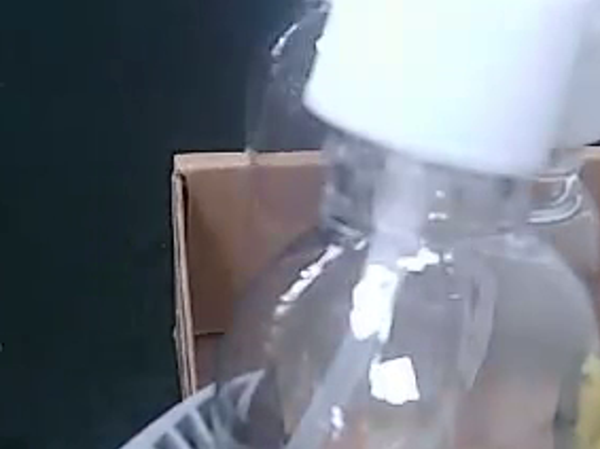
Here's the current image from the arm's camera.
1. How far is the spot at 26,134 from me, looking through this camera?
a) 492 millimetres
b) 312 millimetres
b)
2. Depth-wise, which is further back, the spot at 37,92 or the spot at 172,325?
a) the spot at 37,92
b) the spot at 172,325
a)
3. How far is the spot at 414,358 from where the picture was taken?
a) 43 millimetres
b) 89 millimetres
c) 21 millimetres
b)
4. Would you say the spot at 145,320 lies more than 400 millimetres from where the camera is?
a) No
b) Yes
a)
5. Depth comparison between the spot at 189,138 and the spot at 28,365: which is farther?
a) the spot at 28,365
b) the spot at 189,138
b)
